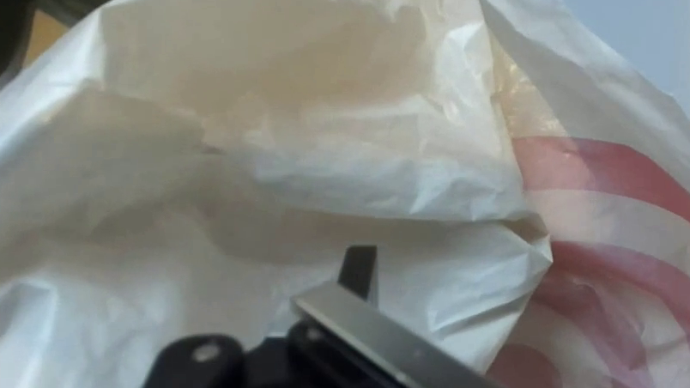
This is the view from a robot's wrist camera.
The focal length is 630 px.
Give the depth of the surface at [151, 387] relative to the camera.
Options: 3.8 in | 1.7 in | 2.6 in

3.8 in

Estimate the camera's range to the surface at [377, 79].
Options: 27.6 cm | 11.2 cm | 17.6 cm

17.6 cm

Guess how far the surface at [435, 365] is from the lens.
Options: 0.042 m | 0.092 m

0.092 m

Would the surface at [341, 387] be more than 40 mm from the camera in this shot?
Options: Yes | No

Yes

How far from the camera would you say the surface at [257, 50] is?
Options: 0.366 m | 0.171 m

0.171 m

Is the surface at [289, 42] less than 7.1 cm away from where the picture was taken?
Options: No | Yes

No

